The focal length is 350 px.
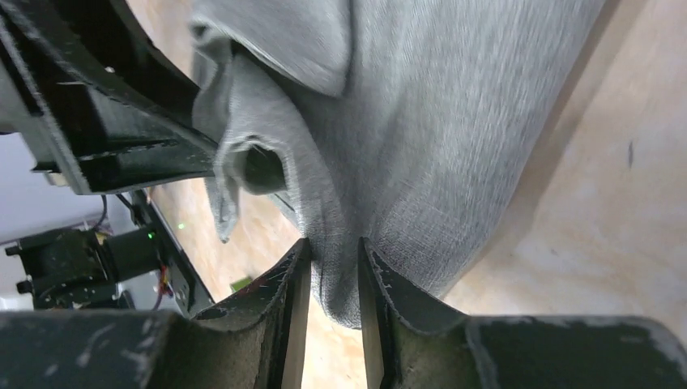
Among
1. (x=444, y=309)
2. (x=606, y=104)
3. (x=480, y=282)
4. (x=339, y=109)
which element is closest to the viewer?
(x=444, y=309)

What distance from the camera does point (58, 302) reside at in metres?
0.386

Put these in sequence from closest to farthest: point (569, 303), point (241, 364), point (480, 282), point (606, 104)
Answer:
point (241, 364) < point (606, 104) < point (569, 303) < point (480, 282)

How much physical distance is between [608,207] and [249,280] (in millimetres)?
274

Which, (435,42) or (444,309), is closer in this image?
(444,309)

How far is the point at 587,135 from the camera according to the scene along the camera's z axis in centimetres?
10.5

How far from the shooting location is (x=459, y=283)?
5.98 inches

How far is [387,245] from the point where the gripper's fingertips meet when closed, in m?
0.023

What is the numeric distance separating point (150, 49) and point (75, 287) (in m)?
0.323

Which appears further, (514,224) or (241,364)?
(514,224)

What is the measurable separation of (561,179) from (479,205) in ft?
0.089

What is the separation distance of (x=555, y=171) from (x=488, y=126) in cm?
2.6

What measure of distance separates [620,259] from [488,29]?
82mm

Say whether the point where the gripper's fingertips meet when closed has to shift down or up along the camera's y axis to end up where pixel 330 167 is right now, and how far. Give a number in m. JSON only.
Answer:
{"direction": "up", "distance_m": 0.035}

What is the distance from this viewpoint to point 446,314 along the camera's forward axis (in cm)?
7.3

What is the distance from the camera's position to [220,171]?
0.156m

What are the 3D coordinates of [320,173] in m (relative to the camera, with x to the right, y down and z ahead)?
(-0.010, -0.010, 0.151)

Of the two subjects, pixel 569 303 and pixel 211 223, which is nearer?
pixel 569 303

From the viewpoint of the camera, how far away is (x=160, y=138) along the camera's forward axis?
191 mm

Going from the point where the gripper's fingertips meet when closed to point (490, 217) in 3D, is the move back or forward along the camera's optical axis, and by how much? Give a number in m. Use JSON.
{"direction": "back", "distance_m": 0.022}

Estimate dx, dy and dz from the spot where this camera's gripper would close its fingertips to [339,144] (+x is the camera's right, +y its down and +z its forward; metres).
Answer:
(0.002, -0.046, 0.022)

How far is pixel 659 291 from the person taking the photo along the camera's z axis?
0.102 meters

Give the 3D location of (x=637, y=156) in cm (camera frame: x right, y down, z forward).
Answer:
(8.3, -1.1, 9.7)

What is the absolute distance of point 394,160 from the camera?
0.492ft

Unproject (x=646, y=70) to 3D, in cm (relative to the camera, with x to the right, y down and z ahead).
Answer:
(8.0, -3.3, 9.1)

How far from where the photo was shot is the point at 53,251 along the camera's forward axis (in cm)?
39.0

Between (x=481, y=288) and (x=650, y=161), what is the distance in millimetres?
74
